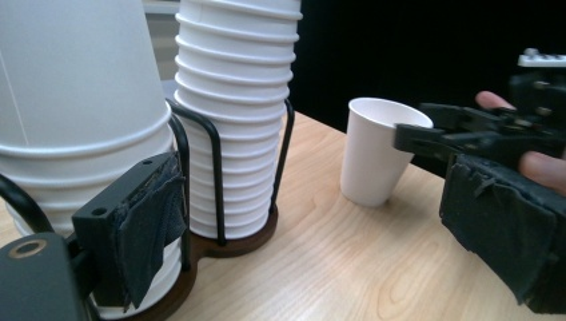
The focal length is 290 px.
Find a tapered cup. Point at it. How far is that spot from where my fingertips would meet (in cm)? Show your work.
Where the fingertips would meet: at (307, 179), depth ≈ 11.4 cm
Tapered cup: at (374, 154), depth ≈ 30.5 cm
Forward = object depth − fingertip depth = 30.5 − 11.4 = 19.1 cm
Right of the fingertips ≈ 8.7 cm
Down from the fingertips ≈ -1.4 cm
Straight-line distance = √(forward² + right² + down²) = √(19.1² + 8.7² + (-1.4)²) = 21.0 cm
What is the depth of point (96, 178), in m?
0.132
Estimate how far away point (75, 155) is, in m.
0.124
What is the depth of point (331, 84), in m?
1.218
